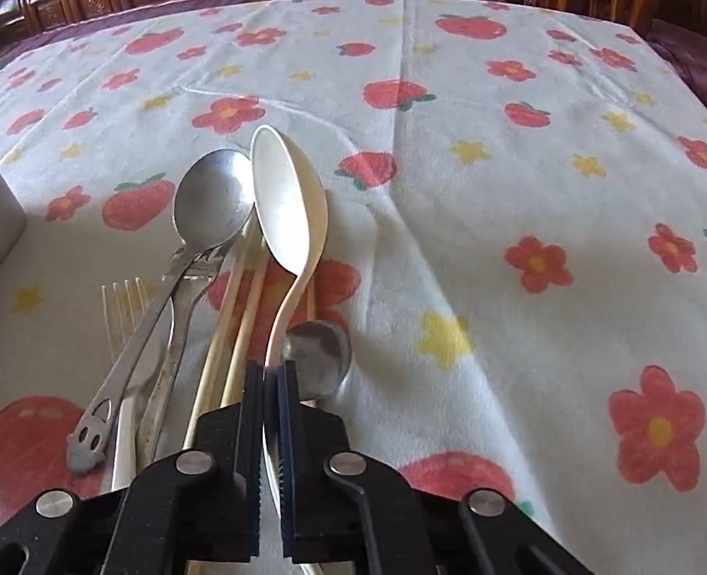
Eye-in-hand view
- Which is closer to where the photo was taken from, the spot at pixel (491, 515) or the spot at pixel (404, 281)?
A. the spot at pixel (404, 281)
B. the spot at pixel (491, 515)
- B. the spot at pixel (491, 515)
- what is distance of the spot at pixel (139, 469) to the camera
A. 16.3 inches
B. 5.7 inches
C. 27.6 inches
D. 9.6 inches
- B. 5.7 inches
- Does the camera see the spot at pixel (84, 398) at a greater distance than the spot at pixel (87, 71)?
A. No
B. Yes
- A. No
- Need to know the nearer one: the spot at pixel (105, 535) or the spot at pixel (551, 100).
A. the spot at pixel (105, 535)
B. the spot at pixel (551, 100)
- A. the spot at pixel (105, 535)
